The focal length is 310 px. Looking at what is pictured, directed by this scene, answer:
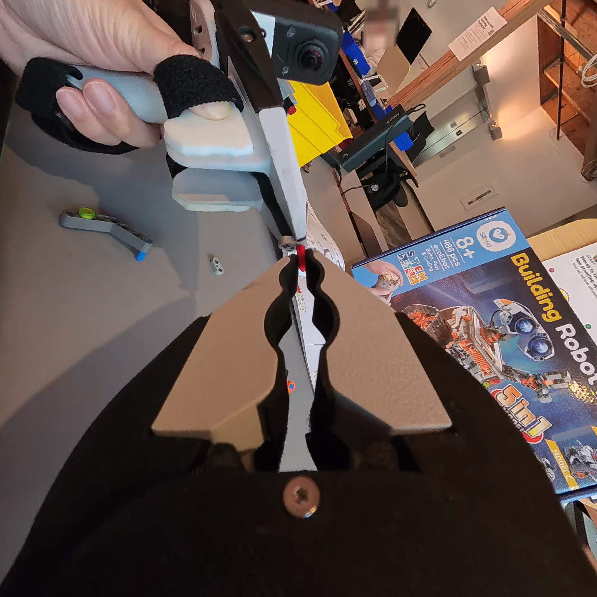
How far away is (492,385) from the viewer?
355 mm

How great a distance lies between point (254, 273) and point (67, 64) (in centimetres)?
19.2

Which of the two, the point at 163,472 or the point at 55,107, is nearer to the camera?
the point at 163,472

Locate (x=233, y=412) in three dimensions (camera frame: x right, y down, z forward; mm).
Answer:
(-14, 24, 69)

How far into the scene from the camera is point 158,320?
0.207 meters

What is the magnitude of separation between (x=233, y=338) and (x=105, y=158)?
221 millimetres

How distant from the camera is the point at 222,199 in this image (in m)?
0.172

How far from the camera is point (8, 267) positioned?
15.7cm

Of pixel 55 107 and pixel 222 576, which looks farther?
pixel 55 107

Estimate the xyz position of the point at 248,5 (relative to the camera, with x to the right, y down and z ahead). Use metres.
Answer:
(-0.031, -0.185, 0.184)

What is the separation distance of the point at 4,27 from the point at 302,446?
12.02 inches

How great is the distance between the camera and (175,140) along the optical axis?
0.451 ft

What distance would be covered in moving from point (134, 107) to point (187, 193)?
2.01 inches

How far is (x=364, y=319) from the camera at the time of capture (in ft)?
0.304

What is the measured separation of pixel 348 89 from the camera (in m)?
2.507

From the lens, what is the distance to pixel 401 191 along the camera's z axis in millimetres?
2984

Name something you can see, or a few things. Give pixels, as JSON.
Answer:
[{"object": "red pin", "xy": [300, 257]}]

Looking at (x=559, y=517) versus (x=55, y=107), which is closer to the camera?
(x=559, y=517)
